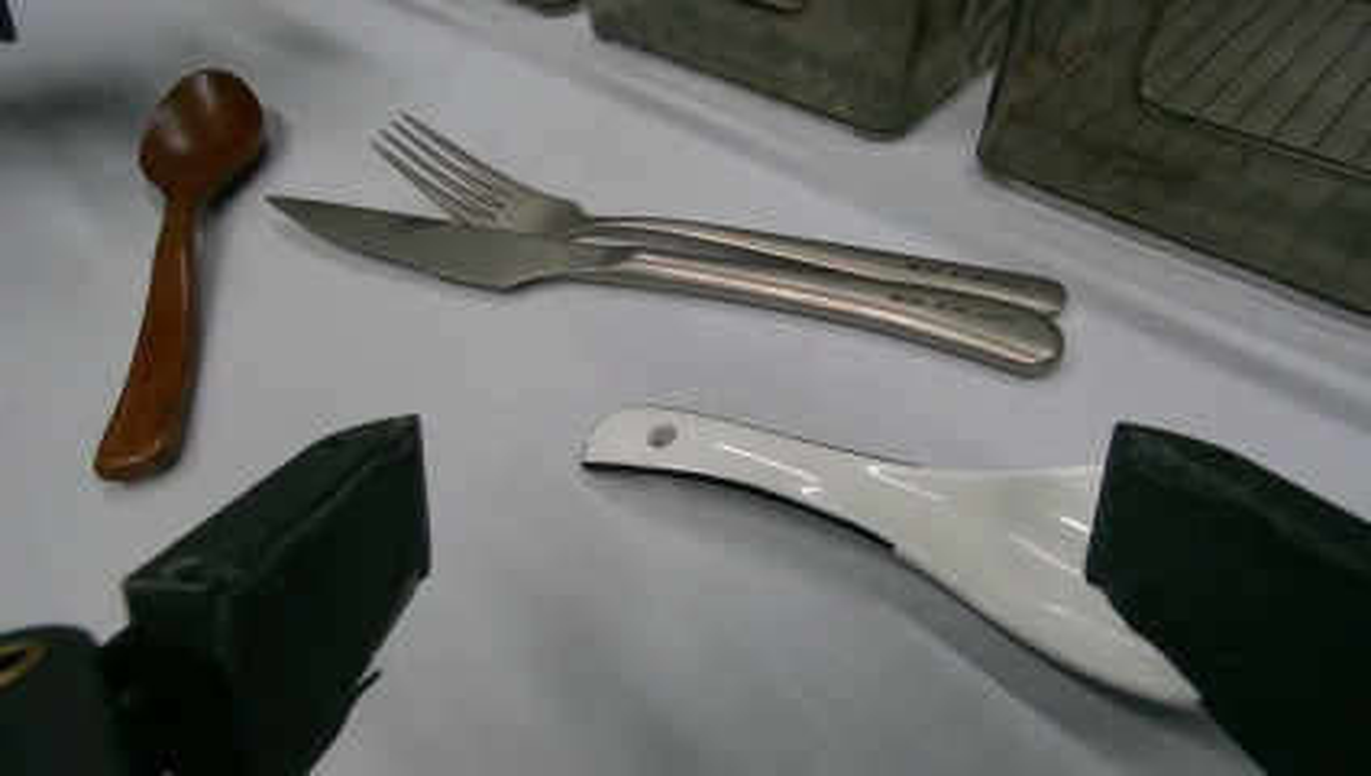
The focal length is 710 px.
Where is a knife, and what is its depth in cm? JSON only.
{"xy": [984, 331], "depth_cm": 16.1}
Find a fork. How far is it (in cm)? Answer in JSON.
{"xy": [464, 185], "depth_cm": 22.2}
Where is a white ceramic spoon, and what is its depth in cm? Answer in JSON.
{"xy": [987, 528], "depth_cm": 12.9}
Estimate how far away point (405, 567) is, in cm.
7.8
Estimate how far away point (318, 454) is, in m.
0.074
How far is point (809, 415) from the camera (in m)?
0.155
